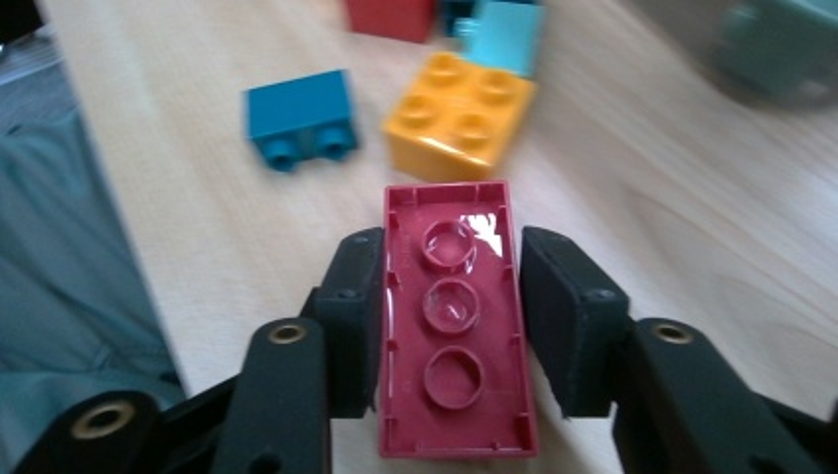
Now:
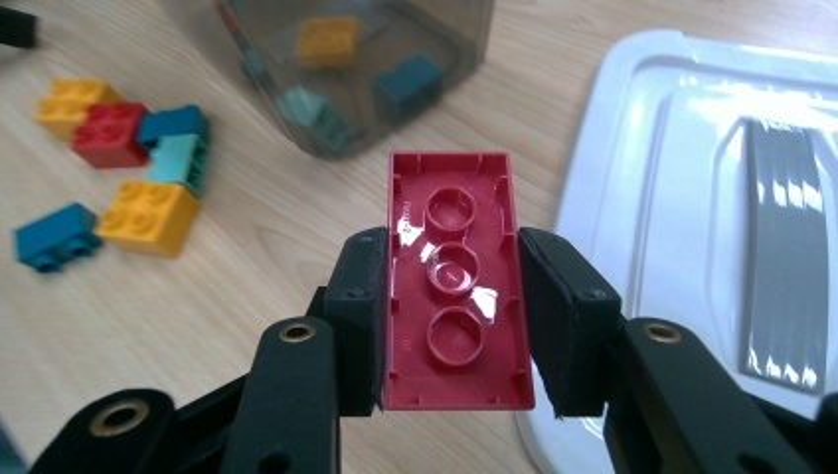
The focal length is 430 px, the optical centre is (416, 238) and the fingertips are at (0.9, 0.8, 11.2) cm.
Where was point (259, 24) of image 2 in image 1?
out of view
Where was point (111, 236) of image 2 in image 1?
[408, 138]
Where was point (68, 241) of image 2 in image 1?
[323, 129]
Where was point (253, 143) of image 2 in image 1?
[608, 49]
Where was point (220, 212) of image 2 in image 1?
[556, 145]
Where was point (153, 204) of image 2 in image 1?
[486, 102]
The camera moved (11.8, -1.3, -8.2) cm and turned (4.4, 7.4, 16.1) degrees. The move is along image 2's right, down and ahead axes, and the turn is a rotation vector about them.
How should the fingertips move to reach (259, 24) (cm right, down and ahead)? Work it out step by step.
In image 1: out of view, so can't triangulate
Depth: about 14.0 cm
Right of the camera = (x - centre x) * depth / focal length = (259 - 416) * 14.0 / 430 = -5.1 cm
Down from the camera = (y - centre y) * depth / focal length = (24 - 238) * 14.0 / 430 = -7.0 cm
Offset = (right, down, depth) - fingertips = (-5.1, -7.0, 14.0) - (0.9, 0.8, 11.2) = (-6.0, -7.8, 2.8) cm
Between the fingers? no
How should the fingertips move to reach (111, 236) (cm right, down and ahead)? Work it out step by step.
In image 1: (408, 138)
Lens distortion: small
With the camera's turn undone = (408, 138) rotated by (-4.4, -7.4, -16.1) degrees = (330, 185)
Shift in x = 330 - 111 = 219 px
Pixels from centre = 330 - 416 = -86 px
Depth = (focal length * move right - pixels from centre * move ahead) / shift = (430 * 11.8 - (-86) * (-8.2)) / 219 = (5074 - 705.2) / 219 = 4368.8 / 219 = 19.9 cm
Right of the camera: about -14.3 cm
Down from the camera: about -0.1 cm
Offset = (right, down, depth) - fingertips = (-14.3, -0.1, 19.9) - (0.9, 0.8, 11.2) = (-15.2, -0.9, 8.7) cm
Between the fingers? no
